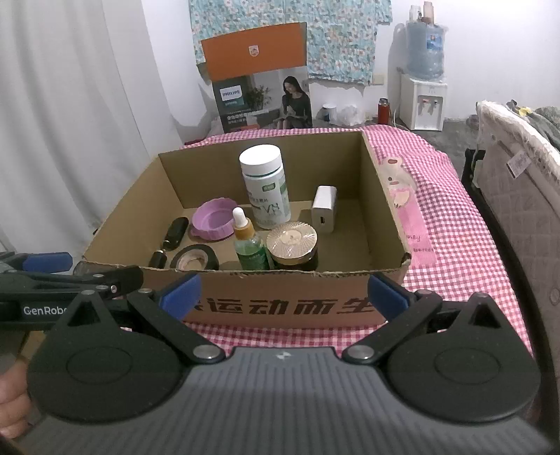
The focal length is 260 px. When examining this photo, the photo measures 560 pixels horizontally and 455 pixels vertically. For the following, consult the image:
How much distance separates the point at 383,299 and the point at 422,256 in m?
0.236

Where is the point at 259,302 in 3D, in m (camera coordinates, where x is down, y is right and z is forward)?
(0.074, -0.022, 0.230)

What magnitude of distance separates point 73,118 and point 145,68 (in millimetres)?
597

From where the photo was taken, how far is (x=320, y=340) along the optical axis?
9.70 inches

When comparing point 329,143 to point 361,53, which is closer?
point 329,143

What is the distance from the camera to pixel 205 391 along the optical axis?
46 mm

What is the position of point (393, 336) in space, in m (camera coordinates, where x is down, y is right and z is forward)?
(0.032, 0.030, 0.063)

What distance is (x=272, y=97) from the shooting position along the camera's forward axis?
41.94 inches

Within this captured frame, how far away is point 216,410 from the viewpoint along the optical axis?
0.041m

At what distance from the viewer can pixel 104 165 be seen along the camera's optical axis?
1121 millimetres

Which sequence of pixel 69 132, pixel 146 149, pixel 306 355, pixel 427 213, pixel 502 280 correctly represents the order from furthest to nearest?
pixel 146 149, pixel 69 132, pixel 427 213, pixel 502 280, pixel 306 355

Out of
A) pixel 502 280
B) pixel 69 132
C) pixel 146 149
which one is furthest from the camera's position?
pixel 146 149

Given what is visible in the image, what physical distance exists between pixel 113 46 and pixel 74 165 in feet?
2.279

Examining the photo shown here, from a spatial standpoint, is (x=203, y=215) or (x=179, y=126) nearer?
(x=203, y=215)

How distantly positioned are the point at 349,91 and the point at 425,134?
603 millimetres

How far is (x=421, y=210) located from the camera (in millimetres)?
356

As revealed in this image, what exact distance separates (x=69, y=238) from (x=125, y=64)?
3.239 ft

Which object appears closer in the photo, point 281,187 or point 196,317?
point 196,317

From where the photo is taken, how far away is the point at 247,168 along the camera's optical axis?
330mm

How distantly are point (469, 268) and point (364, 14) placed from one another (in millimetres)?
1708

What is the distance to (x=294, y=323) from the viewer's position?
0.830ft

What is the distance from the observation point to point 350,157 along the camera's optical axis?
377 mm

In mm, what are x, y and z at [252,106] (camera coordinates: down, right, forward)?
(-501, -141, 1067)
